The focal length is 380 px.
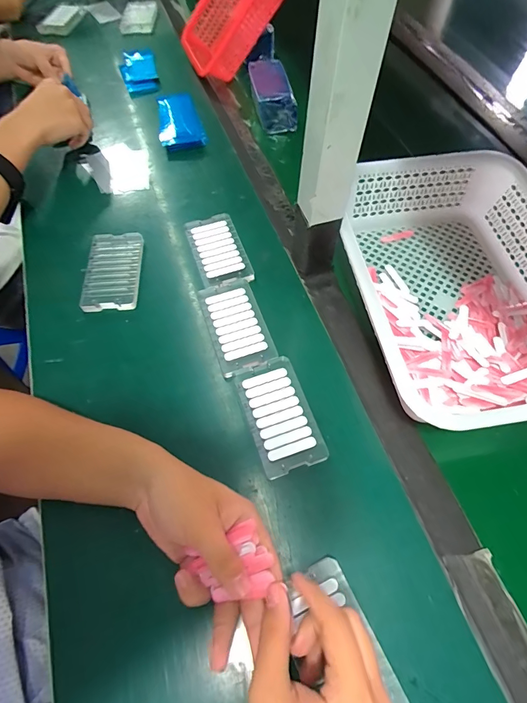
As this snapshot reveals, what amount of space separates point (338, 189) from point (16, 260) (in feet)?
2.030

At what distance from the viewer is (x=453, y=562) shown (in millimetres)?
347

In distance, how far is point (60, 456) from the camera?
33.0 cm

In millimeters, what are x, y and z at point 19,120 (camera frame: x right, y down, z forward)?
(-351, -333, 549)

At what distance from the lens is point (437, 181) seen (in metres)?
0.534

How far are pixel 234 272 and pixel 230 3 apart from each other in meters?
0.611

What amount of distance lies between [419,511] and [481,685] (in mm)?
130

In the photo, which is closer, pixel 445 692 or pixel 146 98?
pixel 445 692

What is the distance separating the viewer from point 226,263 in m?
0.506

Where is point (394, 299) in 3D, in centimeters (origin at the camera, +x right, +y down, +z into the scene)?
(16.9, -6.6, 48.8)

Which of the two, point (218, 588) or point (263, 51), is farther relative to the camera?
point (263, 51)

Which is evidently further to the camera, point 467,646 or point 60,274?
point 60,274

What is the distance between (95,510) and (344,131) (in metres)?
0.416

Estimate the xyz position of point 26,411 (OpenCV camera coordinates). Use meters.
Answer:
(-0.219, 0.056, 0.352)

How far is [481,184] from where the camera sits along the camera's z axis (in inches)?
21.12

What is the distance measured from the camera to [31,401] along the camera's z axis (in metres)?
0.367

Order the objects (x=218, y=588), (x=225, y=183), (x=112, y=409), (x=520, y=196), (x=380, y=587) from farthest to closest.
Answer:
(x=225, y=183), (x=520, y=196), (x=112, y=409), (x=380, y=587), (x=218, y=588)

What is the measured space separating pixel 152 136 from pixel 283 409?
527 millimetres

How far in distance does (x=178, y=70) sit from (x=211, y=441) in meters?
0.720

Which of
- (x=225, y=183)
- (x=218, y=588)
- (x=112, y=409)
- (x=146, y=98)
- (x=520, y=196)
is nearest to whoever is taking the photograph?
(x=218, y=588)

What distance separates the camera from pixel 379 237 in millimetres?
550

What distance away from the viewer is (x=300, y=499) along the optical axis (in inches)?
14.90

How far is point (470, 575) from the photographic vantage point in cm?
34.1
